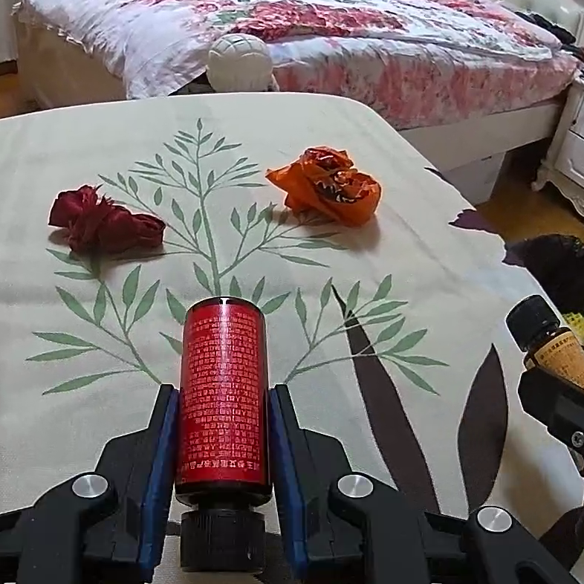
[request] Splitting the image with a vertical line between the orange wrapper and the red bottle at (221, 476), is the orange wrapper in the right or left part?
[reply] right
[request] Coming at the red bottle at (221, 476) from the side opposite the orange wrapper: is that the right or left in the camera image?
[reply] left
[request] Would the red bottle at (221, 476) take up more of the picture if it were relocated to the orange wrapper's position?
[reply] no
